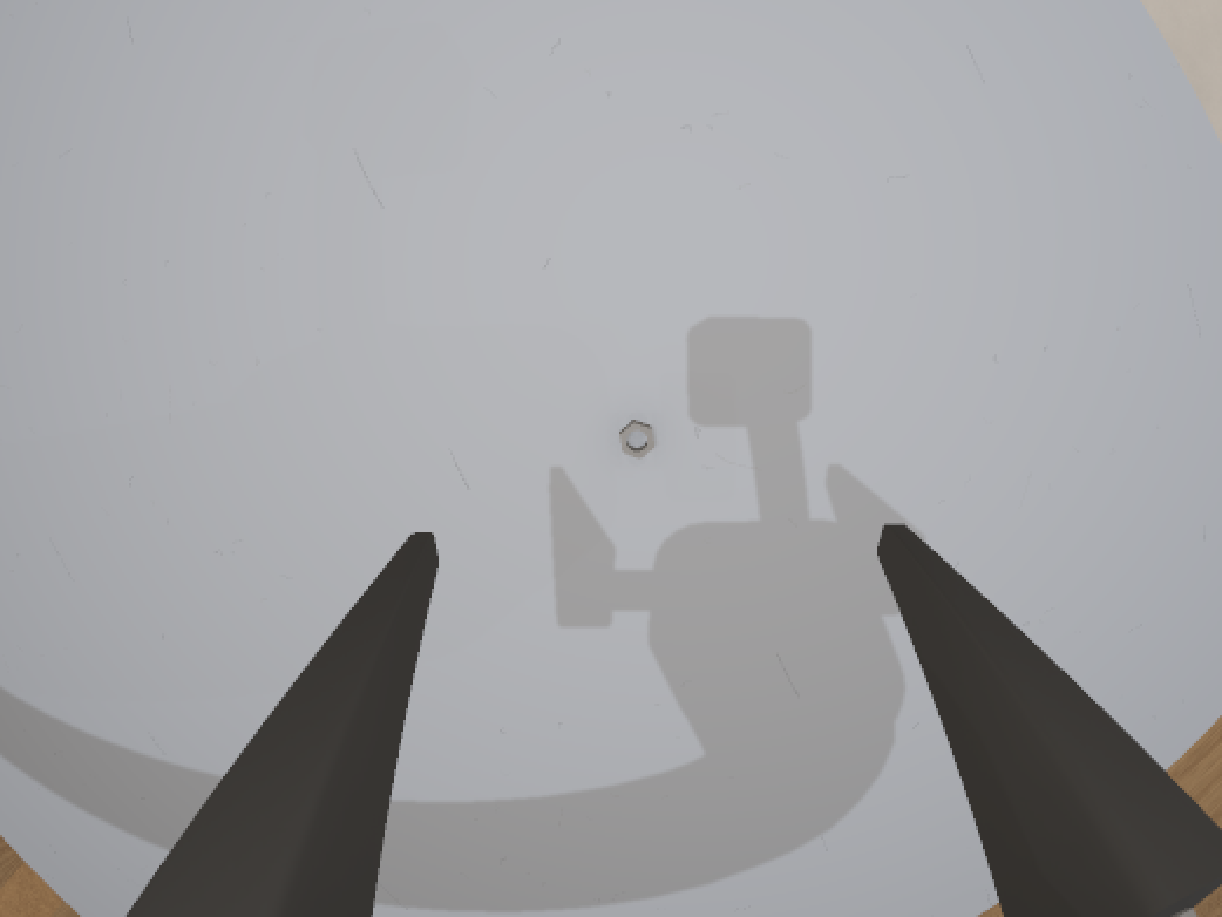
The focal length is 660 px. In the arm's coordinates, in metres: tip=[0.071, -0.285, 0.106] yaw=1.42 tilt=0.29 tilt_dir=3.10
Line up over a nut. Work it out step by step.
Nut: pixel (636, 428)
Where the gripper would land: (648, 442)
Offset right in the picture ≈ -0.003 m
Offset up in the picture ≈ 0.004 m
Picture right, in the arm's axes = (cos(yaw), sin(yaw)) = (cos(1.42), sin(1.42)) = (0.150, 0.989)
Picture up, in the arm's axes = (-sin(yaw), cos(yaw)) = (-0.989, 0.150)
Move = offset right × picture right + offset up × picture up = -0.003 × (0.150, 0.989) + 0.004 × (-0.989, 0.150) = (-0.004, -0.002) m
Target = tip + move = (0.071, -0.285) + (-0.004, -0.002) = (0.067, -0.287) m
Distance to move = √((-0.004)² + (-0.002)²) = 0.004 m
Lined up already (within 0.02 m)? 0.004 < 0.02, so yes
